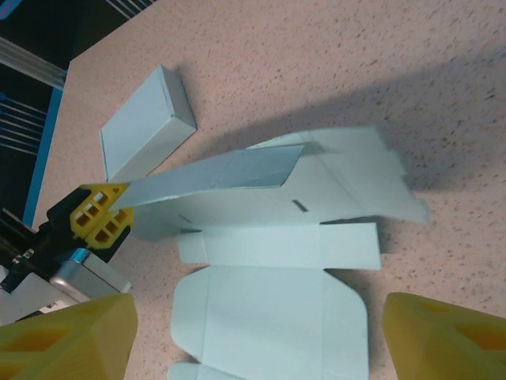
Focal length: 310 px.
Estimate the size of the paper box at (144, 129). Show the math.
Real span: about 16.3 cm
Endpoints: (104, 170), (184, 91)
Apparent span = sqrt((184 - 104)^2 + (170 - 91)^2) = 112 px
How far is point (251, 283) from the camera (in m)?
0.307
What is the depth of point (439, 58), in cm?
25.7
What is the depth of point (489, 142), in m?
0.223
